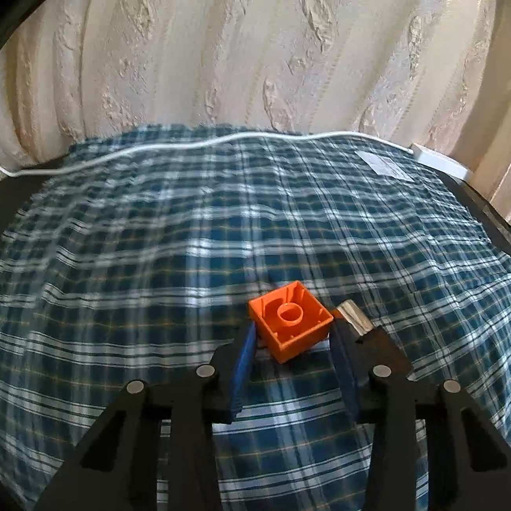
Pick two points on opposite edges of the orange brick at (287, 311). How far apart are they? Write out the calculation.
True size ~ 3.5 cm
Edges: (274, 289), (308, 348)
Size in the image = sqrt((308 - 274)**2 + (348 - 289)**2) = 68 px
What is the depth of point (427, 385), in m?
0.068
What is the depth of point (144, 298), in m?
0.129
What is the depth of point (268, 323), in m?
0.117
